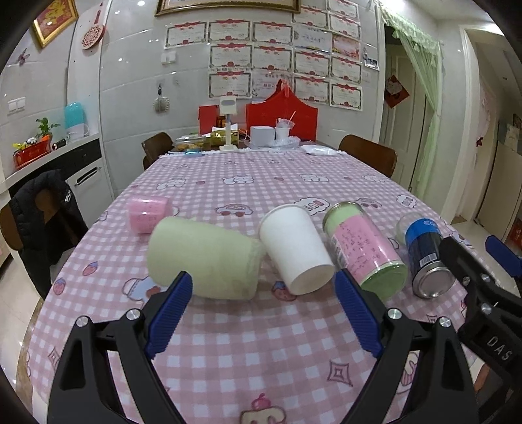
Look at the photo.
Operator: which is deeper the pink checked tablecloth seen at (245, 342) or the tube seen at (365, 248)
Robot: The tube
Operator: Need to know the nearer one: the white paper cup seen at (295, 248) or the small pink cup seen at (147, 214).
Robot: The white paper cup
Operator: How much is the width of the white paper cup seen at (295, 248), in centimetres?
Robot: 5.9 centimetres
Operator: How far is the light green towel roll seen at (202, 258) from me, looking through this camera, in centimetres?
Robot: 16.8 centimetres
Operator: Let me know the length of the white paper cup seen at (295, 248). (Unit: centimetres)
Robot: 10.5 centimetres
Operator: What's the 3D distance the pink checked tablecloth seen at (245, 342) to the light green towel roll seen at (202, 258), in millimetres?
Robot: 88 millimetres
